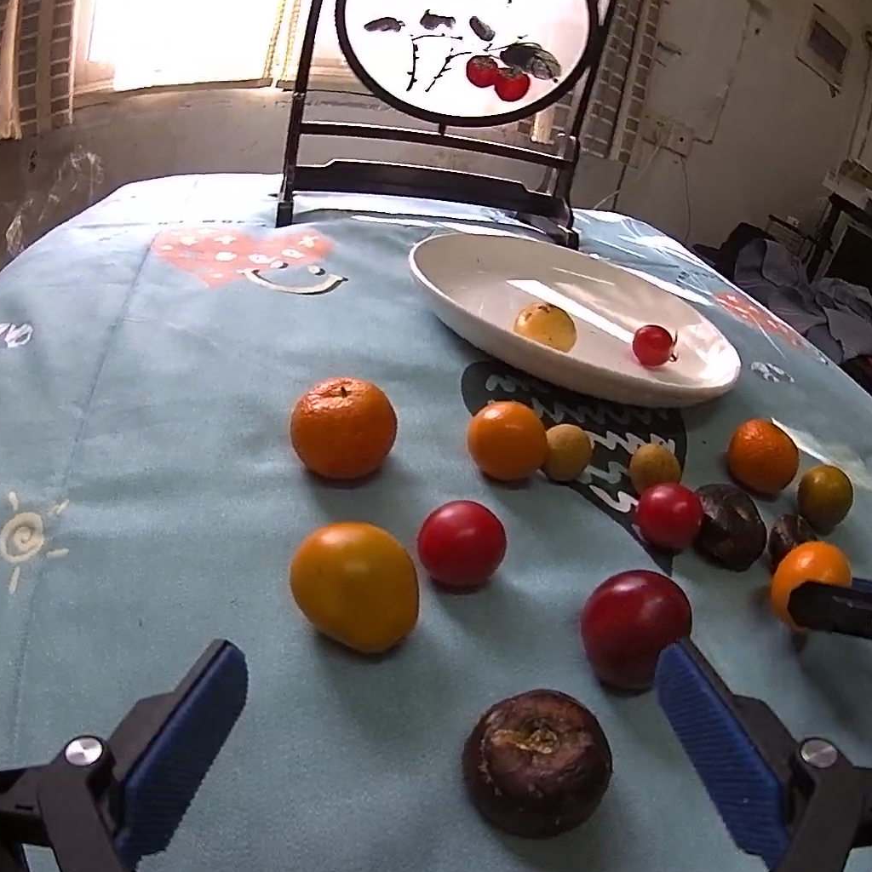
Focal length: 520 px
| breadth of the yellow tomato at [353, 586] (cm) | 4 |
| the yellow tomato at [353, 586] compared to the white oval plate, nearer | yellow tomato |
| closer: the dark red plum or the yellowish fruit | dark red plum |
| d(the blue tablecloth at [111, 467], the yellow tomato at [353, 586]) (cm) | 13 |
| true distance the dark red plum at [634, 628] to the yellowish fruit at [545, 328] (cm) | 20 |
| depth order the blue tablecloth vs the cherry tomato at [653, 345] - farther | cherry tomato |
